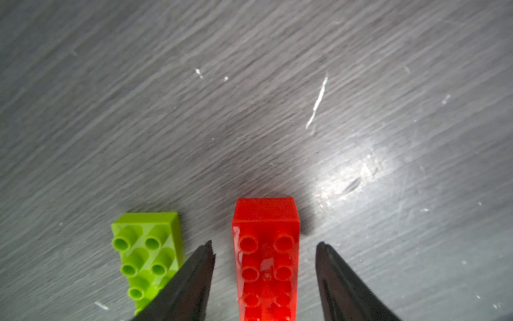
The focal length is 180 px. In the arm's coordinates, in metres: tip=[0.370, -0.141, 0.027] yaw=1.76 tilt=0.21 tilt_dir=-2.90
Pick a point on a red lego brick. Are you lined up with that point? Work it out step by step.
Red lego brick: pixel (266, 218)
Spot straight below the gripper: (261, 255)
Gap right in the image ≈ 0.002 m
Gap up in the image ≈ 0.025 m
Image right, in the arm's axes = (cos(yaw), sin(yaw)) = (cos(1.76), sin(1.76)) = (-0.188, 0.982)
Image up, in the arm's axes = (-sin(yaw), cos(yaw)) = (-0.982, -0.188)
Move = gap right * image right + gap up * image up = 0.002 * (-0.188, 0.982) + 0.025 * (-0.982, -0.188) = (-0.025, -0.003) m
Target = tip + move = (0.370, -0.141) + (-0.025, -0.003) = (0.345, -0.144) m
Distance to move = sqrt((-0.025)^2 + (-0.003)^2) = 0.025 m
Lined up (within 0.02 m)? 0.025 >= 0.02, so no
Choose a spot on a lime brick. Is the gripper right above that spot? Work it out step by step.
Lime brick: pixel (147, 241)
Spot straight below the gripper: (261, 255)
Gap right in the image ≈ -0.058 m
Gap up in the image ≈ 0.010 m
Image right, in the arm's axes = (cos(yaw), sin(yaw)) = (cos(1.76), sin(1.76)) = (-0.188, 0.982)
Image up, in the arm's axes = (-sin(yaw), cos(yaw)) = (-0.982, -0.188)
Move = gap right * image right + gap up * image up = -0.058 * (-0.188, 0.982) + 0.010 * (-0.982, -0.188) = (0.001, -0.059) m
Target = tip + move = (0.370, -0.141) + (0.001, -0.059) = (0.371, -0.200) m
Distance to move = sqrt(0.001^2 + (-0.059)^2) = 0.059 m
Lined up (within 0.02 m)? 0.059 >= 0.02, so no
